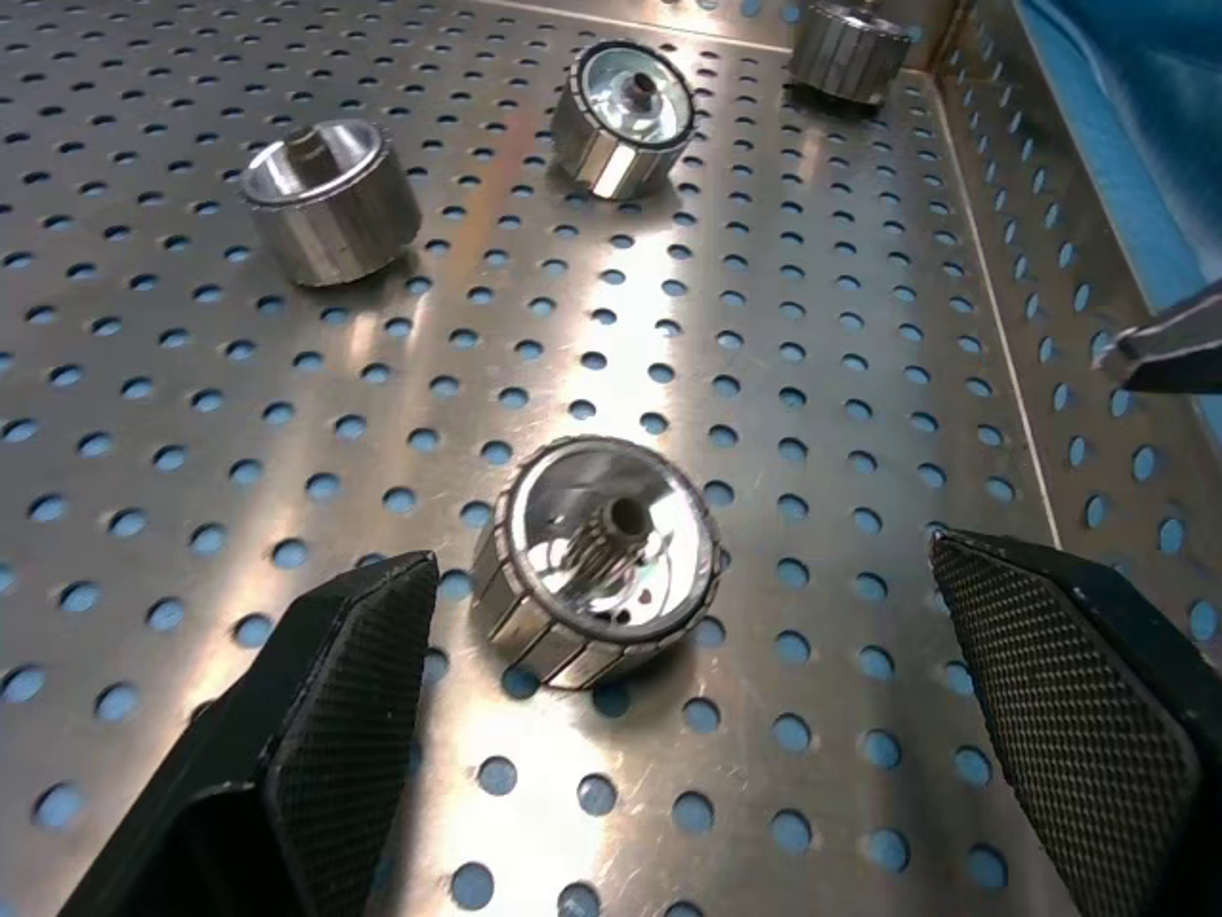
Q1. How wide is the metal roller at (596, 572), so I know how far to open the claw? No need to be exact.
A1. approximately 0.03 m

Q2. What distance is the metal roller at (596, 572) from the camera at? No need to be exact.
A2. approximately 0.11 m

